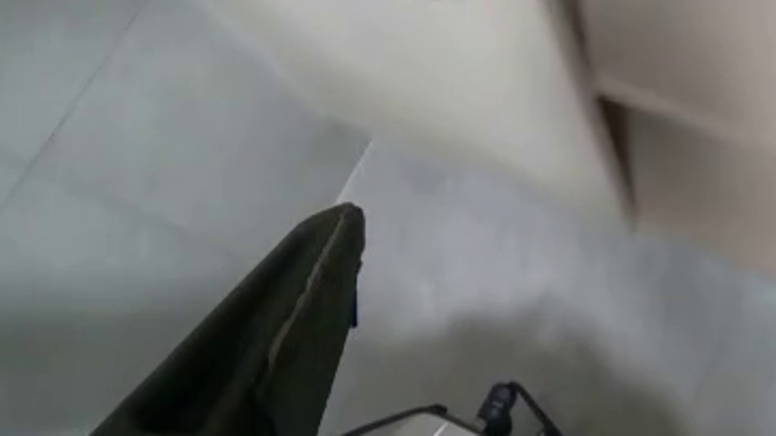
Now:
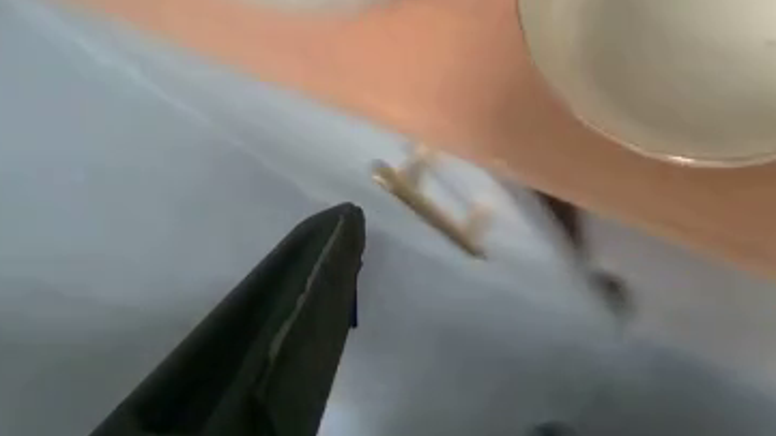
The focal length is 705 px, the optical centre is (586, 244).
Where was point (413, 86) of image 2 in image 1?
out of view
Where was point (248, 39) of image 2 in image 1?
out of view
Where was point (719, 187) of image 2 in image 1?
out of view
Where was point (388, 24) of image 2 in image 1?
out of view
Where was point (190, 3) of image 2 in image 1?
out of view
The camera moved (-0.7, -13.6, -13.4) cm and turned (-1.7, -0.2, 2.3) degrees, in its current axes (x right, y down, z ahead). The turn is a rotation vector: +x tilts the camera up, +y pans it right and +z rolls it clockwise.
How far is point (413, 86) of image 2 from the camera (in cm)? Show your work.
In image 1: out of view, so can't triangulate
Depth ≈ 27.8 cm
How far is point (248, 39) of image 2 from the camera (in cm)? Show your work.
In image 1: out of view, so can't triangulate
Depth ≈ 30.0 cm
